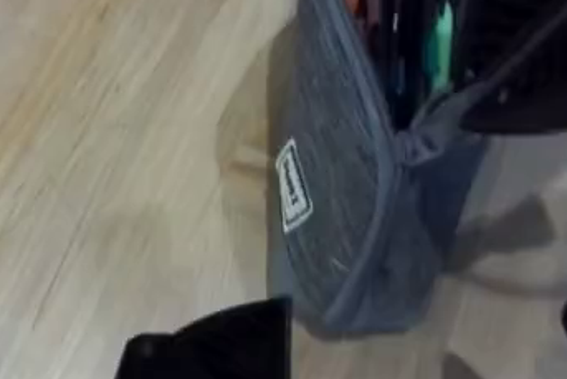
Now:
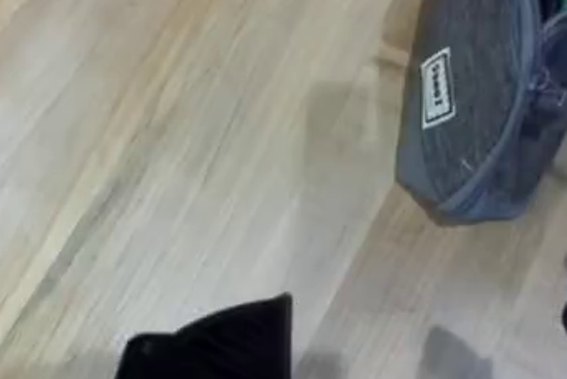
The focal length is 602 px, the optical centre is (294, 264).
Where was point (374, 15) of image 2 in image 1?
[233, 117]
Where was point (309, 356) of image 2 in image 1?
out of view
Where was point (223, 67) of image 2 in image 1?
[59, 186]
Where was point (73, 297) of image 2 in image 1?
out of view
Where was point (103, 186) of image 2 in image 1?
out of view
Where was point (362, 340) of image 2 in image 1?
out of view
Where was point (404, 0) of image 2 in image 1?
[266, 99]
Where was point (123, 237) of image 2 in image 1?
out of view
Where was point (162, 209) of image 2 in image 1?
out of view
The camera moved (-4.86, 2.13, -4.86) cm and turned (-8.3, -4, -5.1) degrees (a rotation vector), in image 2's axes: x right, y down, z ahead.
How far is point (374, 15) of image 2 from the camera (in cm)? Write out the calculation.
Match in image 1: (233, 117)
Lens distortion: small
Corrected for the turn = (233, 117) rotated by (8.3, 4, 5.1) degrees = (291, 18)
Shift in x = 291 - 374 = -83 px
Pixels from centre = 291 - 294 = -3 px
Depth = (focal length · move right - pixels from centre · move ahead) / shift = (602 · (-4.86) - (-3) · (-4.86)) / (-83) = (-2925.72 - 14.58) / (-83) = -2940.3 / (-83) = 35.4 cm
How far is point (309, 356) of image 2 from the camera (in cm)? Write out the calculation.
Match in image 1: out of view, so can't triangulate
Estimated depth ≈ 31.7 cm
